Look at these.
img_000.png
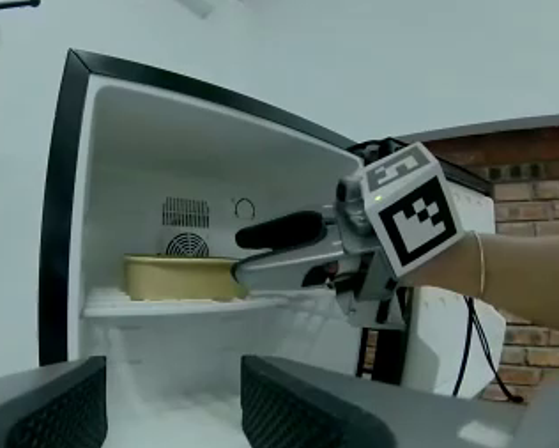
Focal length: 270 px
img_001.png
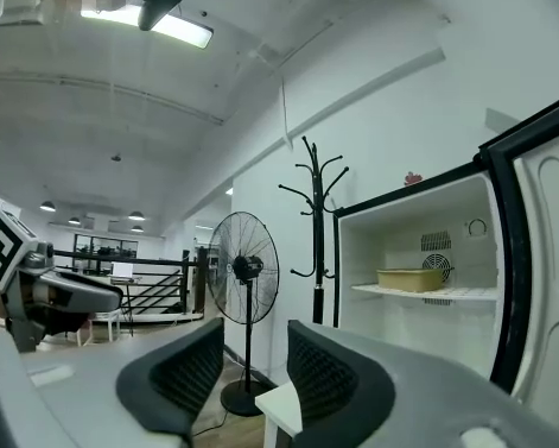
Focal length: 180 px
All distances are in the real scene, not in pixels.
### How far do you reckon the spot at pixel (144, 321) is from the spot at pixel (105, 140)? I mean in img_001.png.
343.1cm

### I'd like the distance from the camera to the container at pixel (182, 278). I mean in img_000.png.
27.4cm

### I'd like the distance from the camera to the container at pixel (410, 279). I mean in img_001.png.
36.0cm

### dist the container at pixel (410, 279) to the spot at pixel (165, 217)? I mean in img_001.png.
505.3cm

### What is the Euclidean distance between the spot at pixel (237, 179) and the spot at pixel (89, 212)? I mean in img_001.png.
457.6cm

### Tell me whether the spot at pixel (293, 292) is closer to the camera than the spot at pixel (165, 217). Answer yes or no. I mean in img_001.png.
yes

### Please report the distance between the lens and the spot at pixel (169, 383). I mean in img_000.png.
38.2cm

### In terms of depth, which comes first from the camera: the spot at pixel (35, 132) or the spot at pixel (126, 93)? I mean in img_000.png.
the spot at pixel (126, 93)

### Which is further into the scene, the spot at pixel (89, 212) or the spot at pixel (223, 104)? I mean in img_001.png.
the spot at pixel (89, 212)

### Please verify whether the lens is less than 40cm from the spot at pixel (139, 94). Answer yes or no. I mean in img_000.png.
yes

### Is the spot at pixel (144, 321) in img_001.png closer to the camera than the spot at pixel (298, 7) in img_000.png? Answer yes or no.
no

